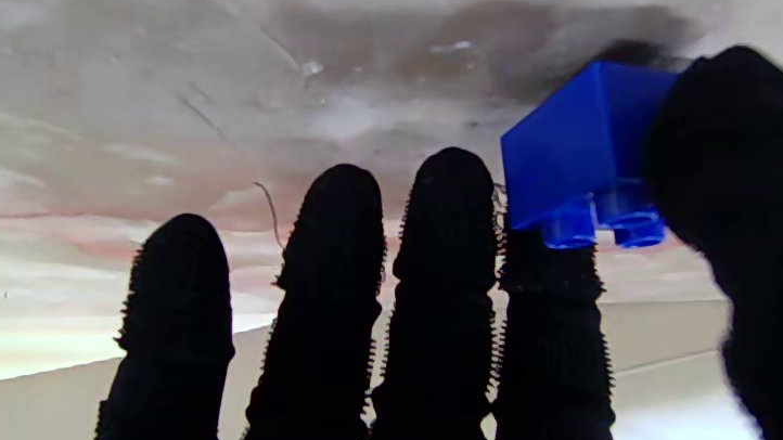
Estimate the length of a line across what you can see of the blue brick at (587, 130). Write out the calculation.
True size ≈ 3.5 cm
Opposite edges: (577, 247), (593, 61)
Size in pixels = √((593 - 577)² + (247 - 61)²) = 187 px
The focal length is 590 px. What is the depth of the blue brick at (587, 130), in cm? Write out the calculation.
Distance from the camera = focal length · true size / size in pixels = 590 · 3.5 / 187 = 11.0 cm
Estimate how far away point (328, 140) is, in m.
0.138
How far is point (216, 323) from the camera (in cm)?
12.3
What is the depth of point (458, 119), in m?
0.131
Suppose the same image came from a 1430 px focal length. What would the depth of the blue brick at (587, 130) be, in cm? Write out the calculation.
Distance from the camera = focal length · true size / size in pixels = 1430 · 3.5 / 187 = 26.8 cm
